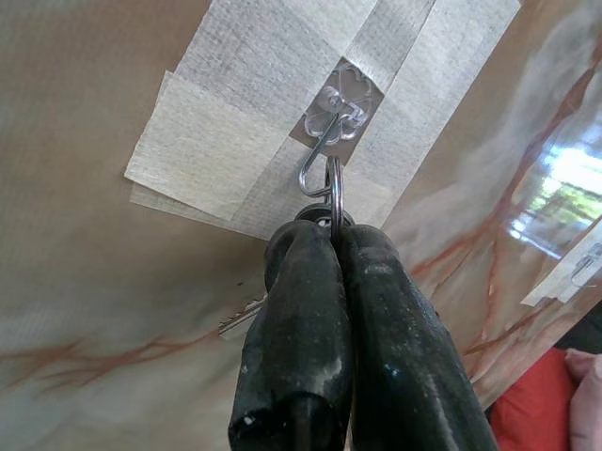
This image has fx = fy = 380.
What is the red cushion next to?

A pink cushion.

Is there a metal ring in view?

Yes, there is.

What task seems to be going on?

Hanging keys on a hook, or taking them off.

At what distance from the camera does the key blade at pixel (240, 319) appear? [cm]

13.7

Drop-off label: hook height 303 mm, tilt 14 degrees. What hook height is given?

The given hook height is 303 mm.

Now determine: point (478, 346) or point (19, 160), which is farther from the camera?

point (478, 346)

